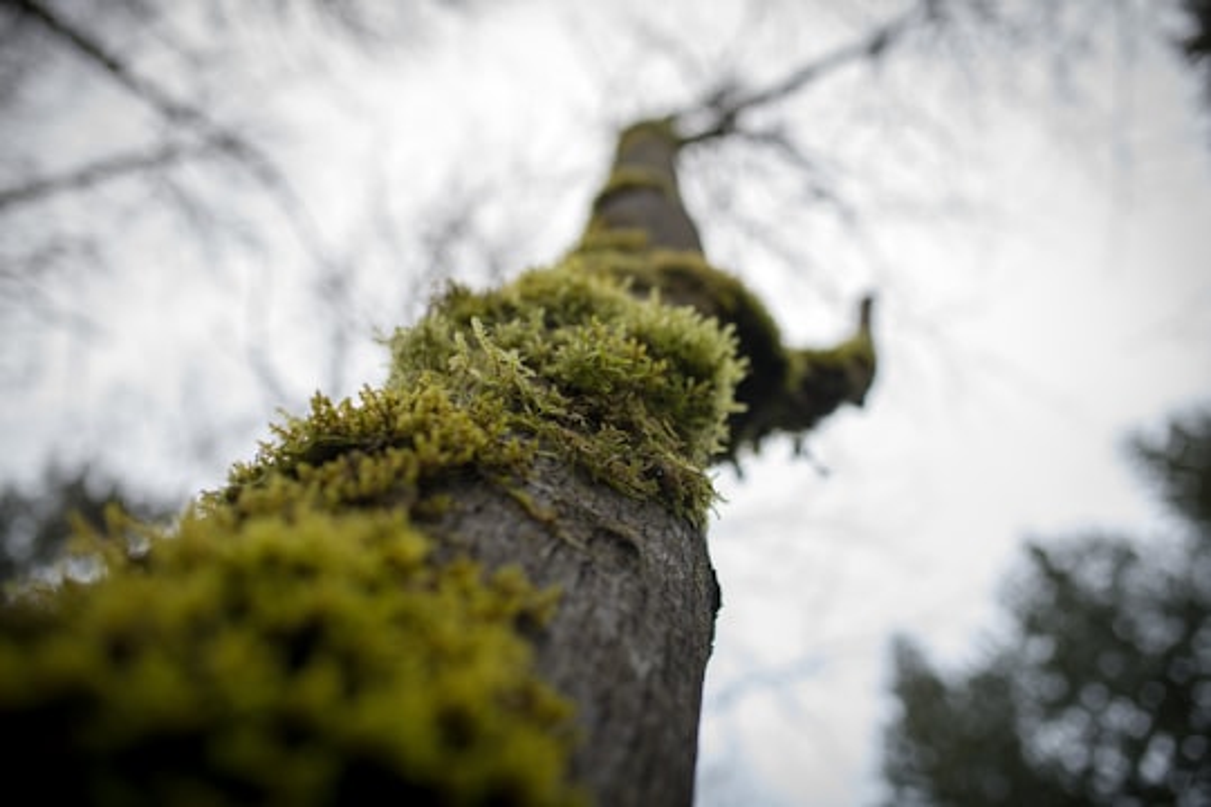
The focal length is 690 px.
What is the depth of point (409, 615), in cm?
15.6
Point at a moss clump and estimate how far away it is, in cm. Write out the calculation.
Position in the image: (586, 375)
Opposite edges: (429, 317), (725, 429)
Span in pixels = √((725 − 429)² + (429 − 317)²) = 316 px
Actual span ≈ 13.0 cm
Distance from the camera = focal length × actual span / span in pixels = 690 × 13.0 / 316 = 28.4 cm
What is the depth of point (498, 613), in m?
0.170
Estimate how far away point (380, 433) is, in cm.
22.2
